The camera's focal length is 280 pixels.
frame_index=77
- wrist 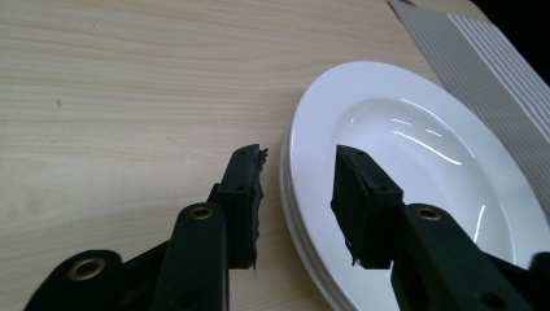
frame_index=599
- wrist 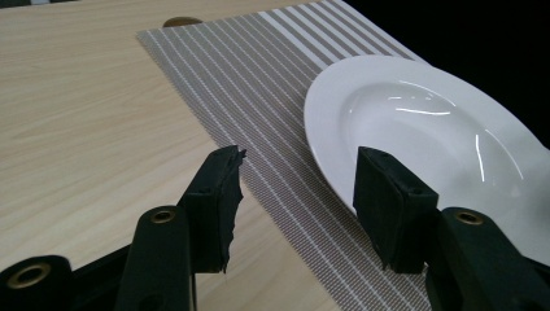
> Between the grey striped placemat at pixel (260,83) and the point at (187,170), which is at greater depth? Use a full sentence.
In this photo, of the grey striped placemat at pixel (260,83) and the point at (187,170), the more distant one is the grey striped placemat at pixel (260,83).
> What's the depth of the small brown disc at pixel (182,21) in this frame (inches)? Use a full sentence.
From the viewpoint of this photo, the small brown disc at pixel (182,21) is 12.5 inches away.
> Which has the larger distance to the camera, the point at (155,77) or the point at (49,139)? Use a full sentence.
Of the pair the point at (155,77) and the point at (49,139), the one farther out is the point at (155,77).
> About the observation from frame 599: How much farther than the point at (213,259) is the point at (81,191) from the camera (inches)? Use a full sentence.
From the camera, the point at (81,191) is more distant than the point at (213,259) by 4.1 inches.
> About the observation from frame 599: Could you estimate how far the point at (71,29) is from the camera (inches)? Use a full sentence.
The point at (71,29) has a depth from the camera of 10.7 inches.
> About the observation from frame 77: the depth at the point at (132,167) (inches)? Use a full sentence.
The camera is separated from the point at (132,167) by 7.0 inches.
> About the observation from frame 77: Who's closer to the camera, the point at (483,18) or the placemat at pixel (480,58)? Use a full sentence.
For the point at (483,18) versus the placemat at pixel (480,58), closer to the camera is the placemat at pixel (480,58).
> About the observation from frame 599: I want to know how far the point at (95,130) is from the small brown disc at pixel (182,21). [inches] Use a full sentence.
Measured in 3D, the distance from the point at (95,130) to the small brown disc at pixel (182,21) is 6.8 inches.
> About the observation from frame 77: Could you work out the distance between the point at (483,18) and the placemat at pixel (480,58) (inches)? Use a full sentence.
The vector from the point at (483,18) to the placemat at pixel (480,58) has a length of 7.2 inches.
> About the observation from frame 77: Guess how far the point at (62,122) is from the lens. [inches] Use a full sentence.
Seen from the camera, the point at (62,122) lies at a depth of 7.0 inches.
